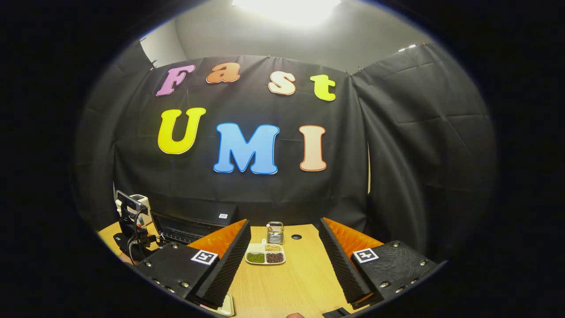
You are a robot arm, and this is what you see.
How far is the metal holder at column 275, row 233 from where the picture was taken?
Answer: 0.554 metres
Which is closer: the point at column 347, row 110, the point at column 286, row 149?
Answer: The point at column 286, row 149
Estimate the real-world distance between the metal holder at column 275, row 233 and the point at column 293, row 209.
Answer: 0.216 metres
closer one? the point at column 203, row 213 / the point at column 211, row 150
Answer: The point at column 203, row 213
